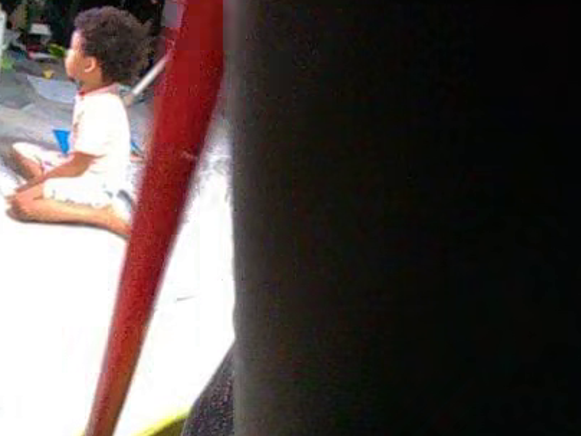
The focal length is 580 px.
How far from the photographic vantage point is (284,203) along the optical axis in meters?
0.062

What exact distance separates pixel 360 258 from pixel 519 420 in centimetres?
2.4

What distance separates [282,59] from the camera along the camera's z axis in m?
0.059

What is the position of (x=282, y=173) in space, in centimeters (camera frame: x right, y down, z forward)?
(-0.1, -0.5, 6.2)

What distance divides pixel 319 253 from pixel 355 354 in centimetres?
1.2

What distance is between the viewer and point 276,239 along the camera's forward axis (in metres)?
0.063

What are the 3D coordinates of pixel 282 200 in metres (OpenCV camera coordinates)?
(-0.001, -0.002, 0.062)

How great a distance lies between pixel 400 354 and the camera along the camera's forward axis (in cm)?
6.1

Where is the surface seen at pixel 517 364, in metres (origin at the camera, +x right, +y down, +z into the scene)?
(0.023, 0.015, 0.059)

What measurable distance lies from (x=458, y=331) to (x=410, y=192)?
1.5cm

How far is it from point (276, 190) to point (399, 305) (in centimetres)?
1.8

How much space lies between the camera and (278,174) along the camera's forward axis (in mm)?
62

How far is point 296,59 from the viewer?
5.9 centimetres

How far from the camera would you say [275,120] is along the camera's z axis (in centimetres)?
6.1

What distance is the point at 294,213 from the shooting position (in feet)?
0.204

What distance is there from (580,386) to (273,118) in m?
0.042

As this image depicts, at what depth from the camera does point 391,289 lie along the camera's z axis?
0.199 ft

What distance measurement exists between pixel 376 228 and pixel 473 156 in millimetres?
12
